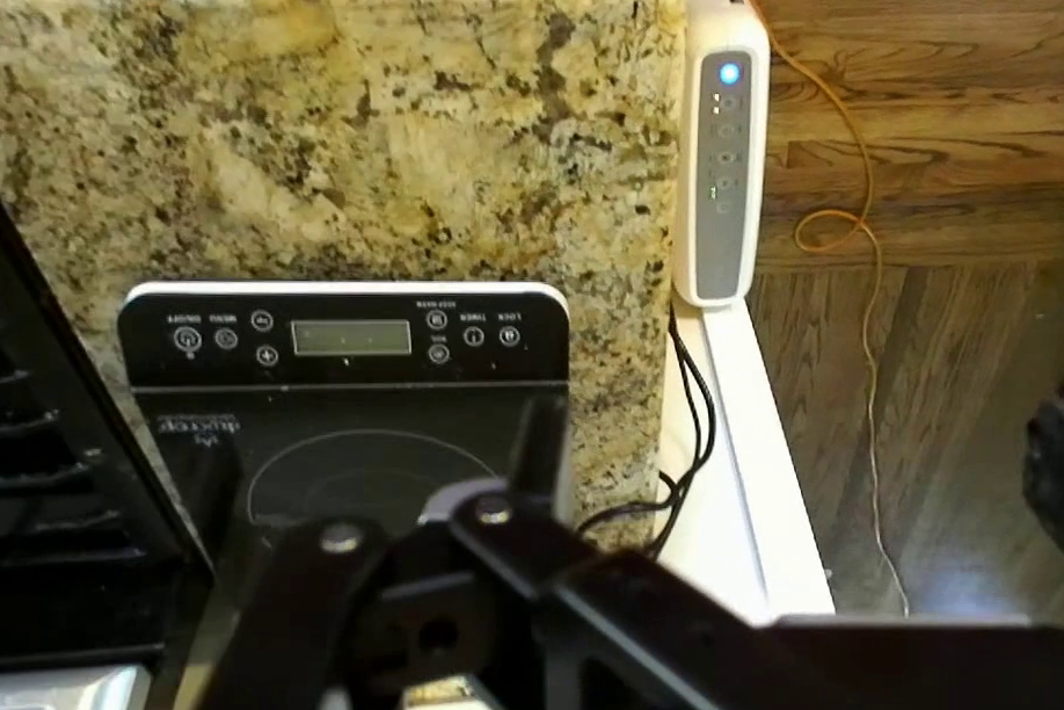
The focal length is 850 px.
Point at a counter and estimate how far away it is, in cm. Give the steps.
Position in the image: (400, 164)
Opposite edges: (13, 220), (670, 241)
Span in the image = √((670 − 13)² + (241 − 220)²) = 657 px
Actual span ≈ 42.2 cm
Distance = focal length × actual span ÷ span in the image = 850 × 42.2 ÷ 657 = 54.6 cm
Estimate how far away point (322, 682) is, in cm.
8.4
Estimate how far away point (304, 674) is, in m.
0.085
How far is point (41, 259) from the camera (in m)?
0.560
